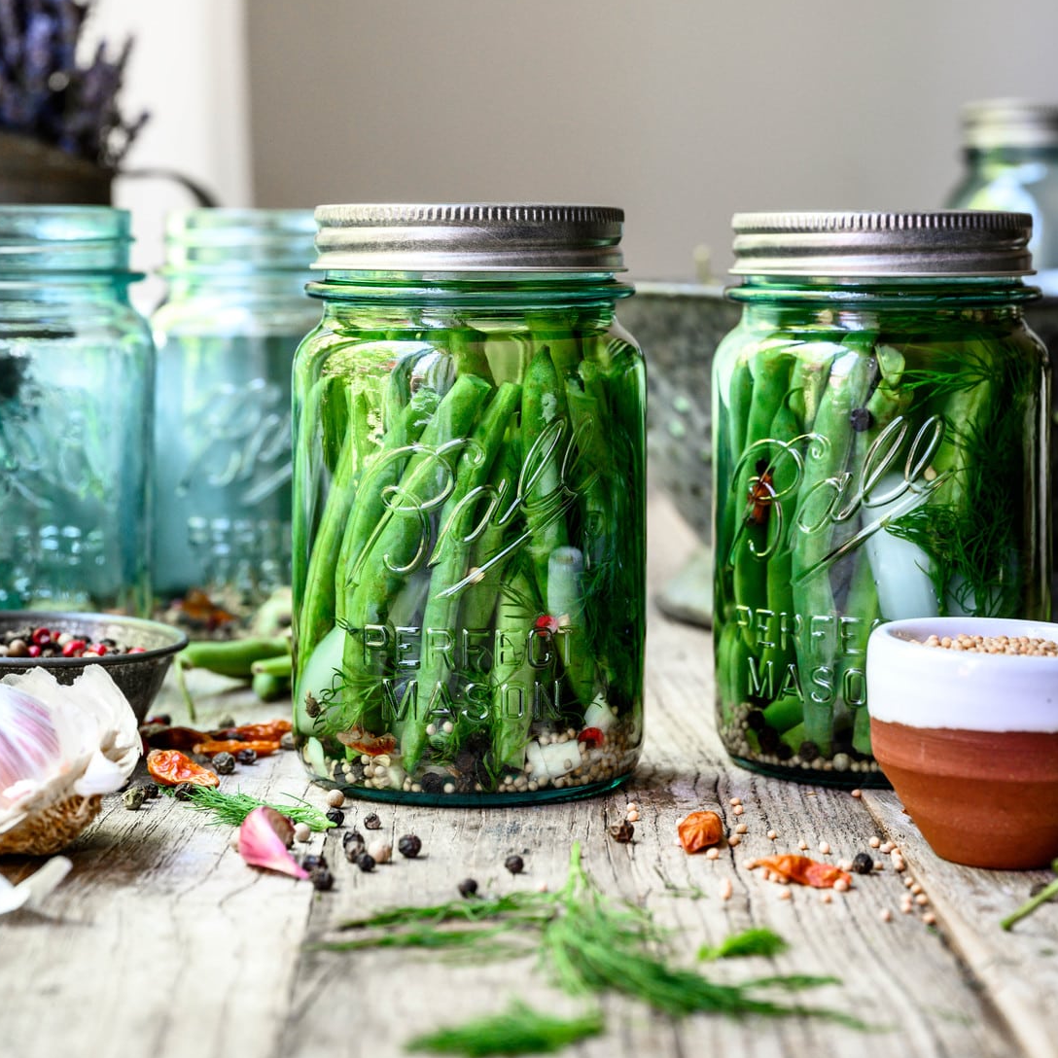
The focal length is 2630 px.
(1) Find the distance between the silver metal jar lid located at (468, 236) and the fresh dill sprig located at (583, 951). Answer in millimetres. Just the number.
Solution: 170
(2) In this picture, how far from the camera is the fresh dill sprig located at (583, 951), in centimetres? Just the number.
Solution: 51.9
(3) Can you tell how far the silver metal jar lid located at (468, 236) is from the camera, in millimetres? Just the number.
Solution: 611
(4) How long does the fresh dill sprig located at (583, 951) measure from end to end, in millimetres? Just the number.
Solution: 106
